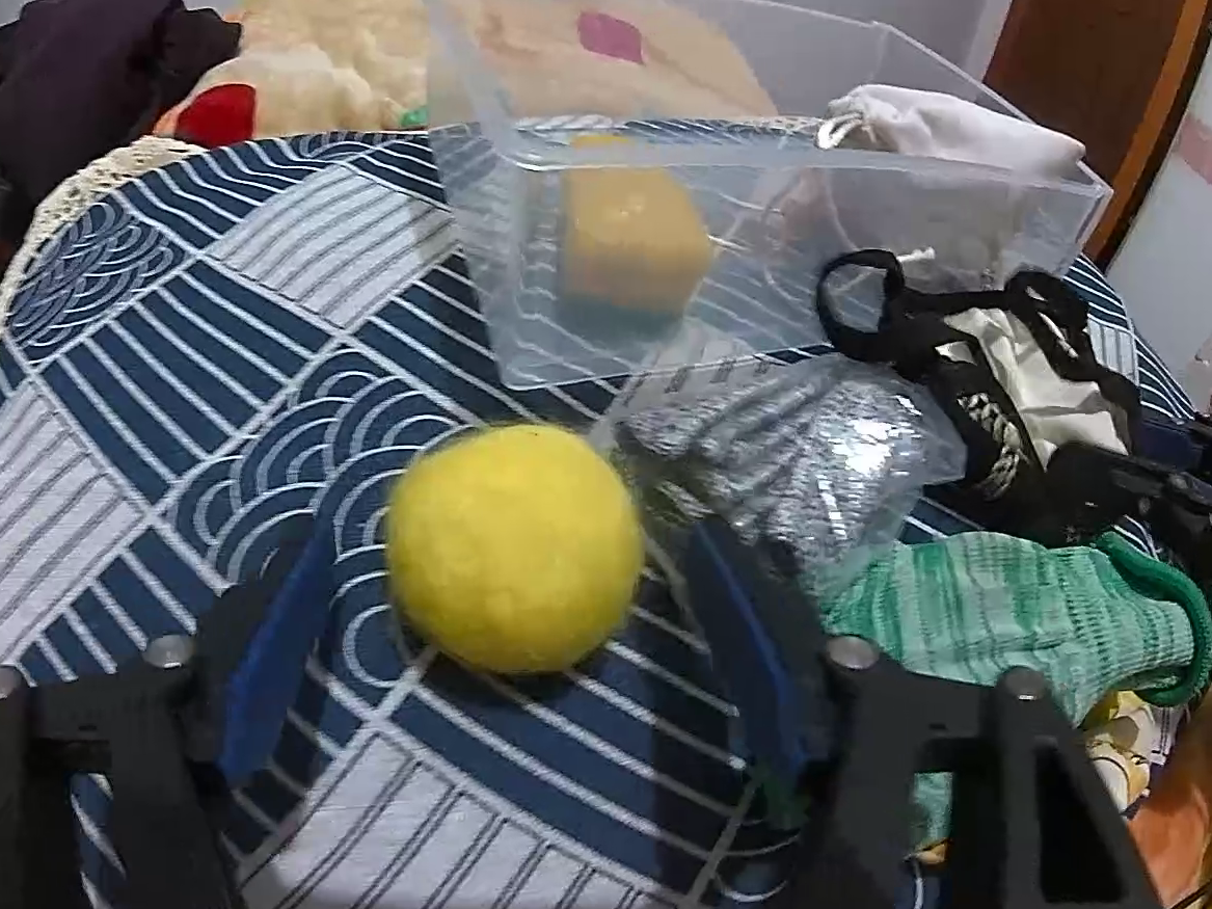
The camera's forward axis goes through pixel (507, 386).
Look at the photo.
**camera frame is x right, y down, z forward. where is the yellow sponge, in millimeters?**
[27, -27, 142]

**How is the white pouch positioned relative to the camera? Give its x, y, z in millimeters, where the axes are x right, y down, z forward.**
[158, -81, 176]

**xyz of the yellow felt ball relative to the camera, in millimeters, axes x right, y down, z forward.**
[0, 30, 102]

